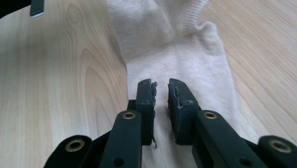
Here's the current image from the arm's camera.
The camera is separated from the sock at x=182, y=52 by 140 mm.
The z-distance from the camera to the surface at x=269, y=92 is 113 mm.
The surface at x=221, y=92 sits 119 mm from the camera.
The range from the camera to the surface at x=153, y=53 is 146 mm.
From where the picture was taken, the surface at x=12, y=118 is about 145 mm away.
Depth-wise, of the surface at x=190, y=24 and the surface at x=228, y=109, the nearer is the surface at x=228, y=109.
